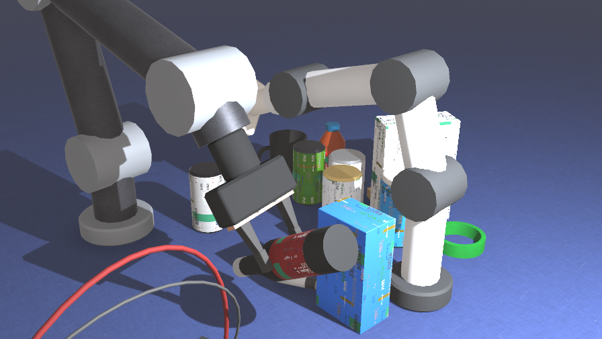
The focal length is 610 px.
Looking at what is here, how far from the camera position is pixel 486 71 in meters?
2.26

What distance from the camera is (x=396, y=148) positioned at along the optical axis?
43.66 inches

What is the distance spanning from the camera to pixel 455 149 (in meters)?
1.14

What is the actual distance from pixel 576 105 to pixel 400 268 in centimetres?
119.6

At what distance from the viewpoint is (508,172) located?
55.53 inches

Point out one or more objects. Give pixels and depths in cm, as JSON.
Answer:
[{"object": "can", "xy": [199, 185], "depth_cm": 109.8}, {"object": "bottle", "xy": [305, 254], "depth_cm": 77.2}]

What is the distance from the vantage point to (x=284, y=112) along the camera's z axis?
1.01 m

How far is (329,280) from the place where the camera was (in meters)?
0.90

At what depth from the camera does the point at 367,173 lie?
1.40 meters

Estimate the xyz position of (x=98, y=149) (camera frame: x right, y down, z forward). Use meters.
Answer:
(-0.344, -0.034, 1.030)

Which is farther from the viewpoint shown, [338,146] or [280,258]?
[338,146]

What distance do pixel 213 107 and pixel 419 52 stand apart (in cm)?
30.5

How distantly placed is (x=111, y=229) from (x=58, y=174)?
37.8cm

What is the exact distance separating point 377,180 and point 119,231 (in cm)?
48.4

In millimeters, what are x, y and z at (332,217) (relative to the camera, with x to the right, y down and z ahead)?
(44, 68, 853)

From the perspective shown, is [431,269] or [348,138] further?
[348,138]

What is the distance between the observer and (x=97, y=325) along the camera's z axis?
89.0 centimetres

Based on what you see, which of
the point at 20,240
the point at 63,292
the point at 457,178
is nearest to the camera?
the point at 457,178
